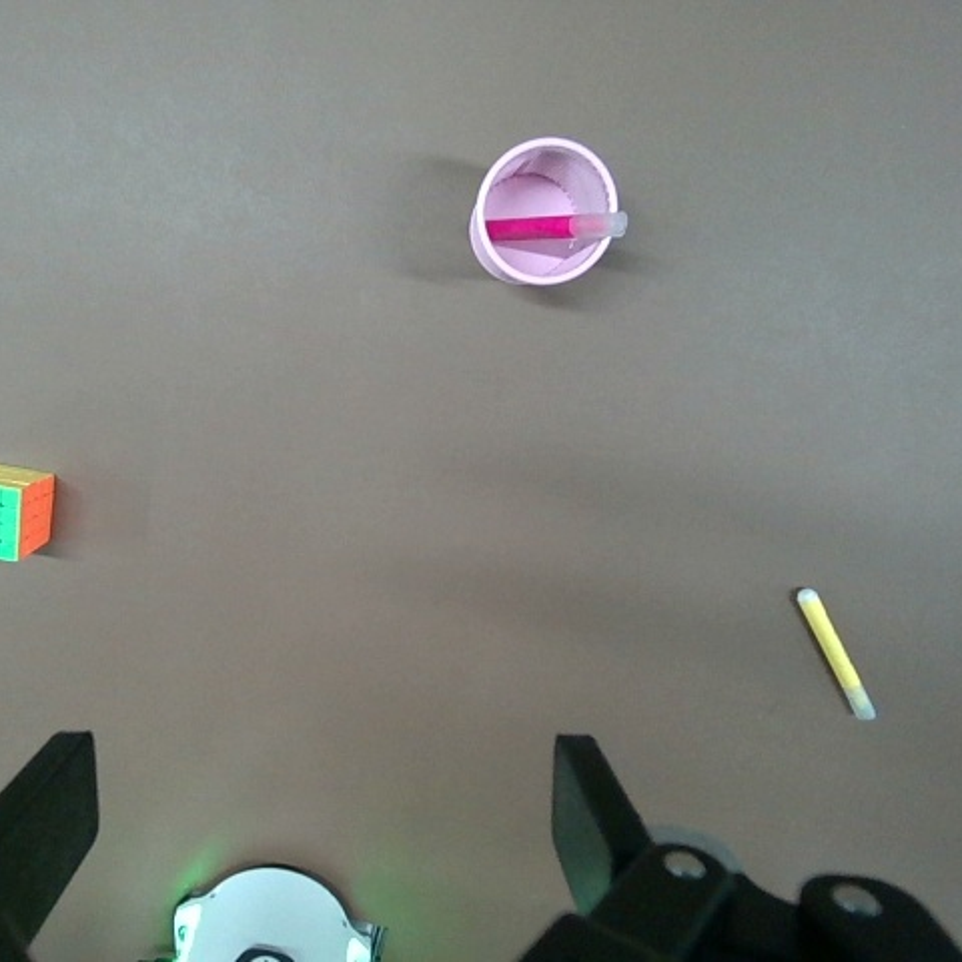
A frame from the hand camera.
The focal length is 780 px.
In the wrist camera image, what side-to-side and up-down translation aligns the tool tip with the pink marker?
Right 14.7 centimeters, up 19.8 centimeters

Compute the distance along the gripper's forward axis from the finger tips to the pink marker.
34.8 centimeters

